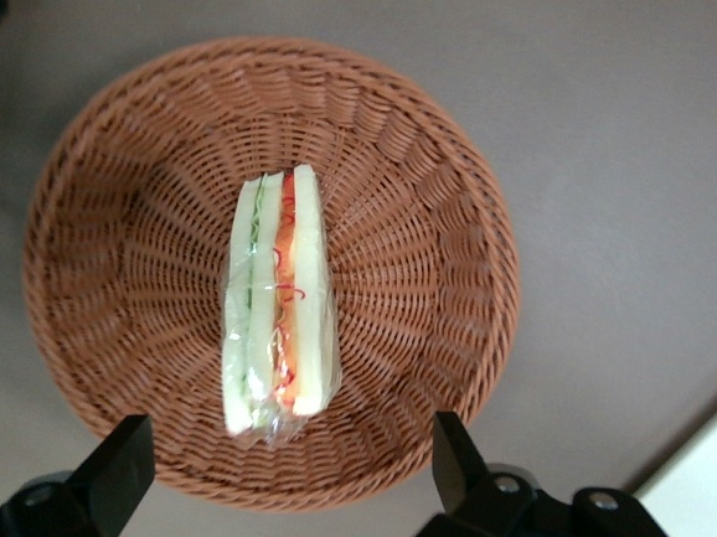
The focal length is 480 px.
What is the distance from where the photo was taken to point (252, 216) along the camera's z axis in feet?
0.91

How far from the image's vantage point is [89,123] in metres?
0.26

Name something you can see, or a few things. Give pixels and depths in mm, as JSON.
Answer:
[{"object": "basket", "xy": [427, 186], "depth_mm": 301}]

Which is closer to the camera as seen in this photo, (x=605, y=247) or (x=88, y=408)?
(x=88, y=408)

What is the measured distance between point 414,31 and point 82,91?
21.7 centimetres

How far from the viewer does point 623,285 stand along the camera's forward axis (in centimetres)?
34.4

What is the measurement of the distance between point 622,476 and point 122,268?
0.41m

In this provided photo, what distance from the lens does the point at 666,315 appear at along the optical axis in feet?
1.15

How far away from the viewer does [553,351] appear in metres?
0.36

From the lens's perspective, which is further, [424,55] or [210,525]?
[210,525]

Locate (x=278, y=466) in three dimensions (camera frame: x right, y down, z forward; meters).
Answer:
(-0.055, 0.137, 0.332)

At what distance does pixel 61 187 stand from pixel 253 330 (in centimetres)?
14.4

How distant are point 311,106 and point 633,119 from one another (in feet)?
0.69

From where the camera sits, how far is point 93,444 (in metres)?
0.37

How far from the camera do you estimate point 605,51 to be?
1.005ft

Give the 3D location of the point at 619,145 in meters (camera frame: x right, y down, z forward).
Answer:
(0.174, -0.082, 0.320)

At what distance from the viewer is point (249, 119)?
30.2 cm

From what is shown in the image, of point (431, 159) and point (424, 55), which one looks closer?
point (431, 159)
